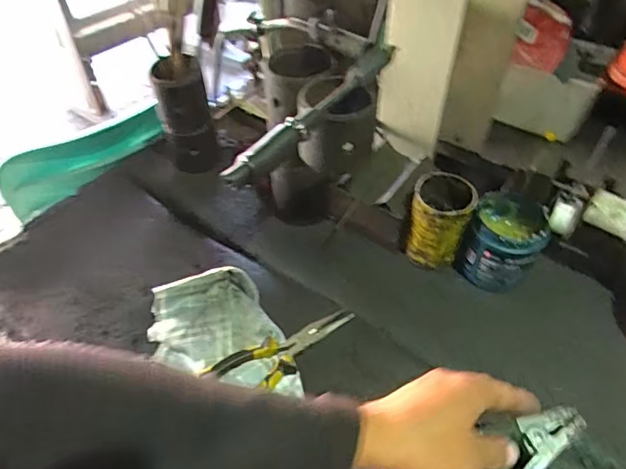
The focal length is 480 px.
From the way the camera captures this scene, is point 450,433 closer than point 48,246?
Yes

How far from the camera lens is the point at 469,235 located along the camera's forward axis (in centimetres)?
60.7

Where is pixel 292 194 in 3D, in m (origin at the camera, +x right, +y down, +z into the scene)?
(-0.030, -0.059, 0.698)

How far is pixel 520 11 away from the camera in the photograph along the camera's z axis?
954 millimetres

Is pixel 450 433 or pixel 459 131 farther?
pixel 459 131

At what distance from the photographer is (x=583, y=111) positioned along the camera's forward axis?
2327mm

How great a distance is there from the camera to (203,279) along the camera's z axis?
1.984ft

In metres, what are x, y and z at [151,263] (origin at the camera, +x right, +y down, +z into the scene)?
(-0.220, 0.040, 0.651)

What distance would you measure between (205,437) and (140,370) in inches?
2.46

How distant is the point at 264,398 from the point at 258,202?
45.5 cm

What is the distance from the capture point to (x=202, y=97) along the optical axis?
67.5cm

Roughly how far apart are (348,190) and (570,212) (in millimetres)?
277

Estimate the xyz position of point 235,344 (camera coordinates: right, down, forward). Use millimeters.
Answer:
(-93, 133, 576)

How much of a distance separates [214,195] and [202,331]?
0.279 meters

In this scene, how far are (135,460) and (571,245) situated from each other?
1.851ft

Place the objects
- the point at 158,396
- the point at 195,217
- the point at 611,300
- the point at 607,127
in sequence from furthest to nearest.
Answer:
the point at 607,127, the point at 195,217, the point at 611,300, the point at 158,396

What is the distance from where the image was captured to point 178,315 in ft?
2.002

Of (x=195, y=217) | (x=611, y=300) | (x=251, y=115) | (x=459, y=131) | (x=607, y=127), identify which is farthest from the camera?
(x=607, y=127)

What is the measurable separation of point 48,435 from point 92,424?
0.024 m

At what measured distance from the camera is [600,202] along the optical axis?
0.557 metres

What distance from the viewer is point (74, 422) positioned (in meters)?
0.280

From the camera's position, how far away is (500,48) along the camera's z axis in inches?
40.28
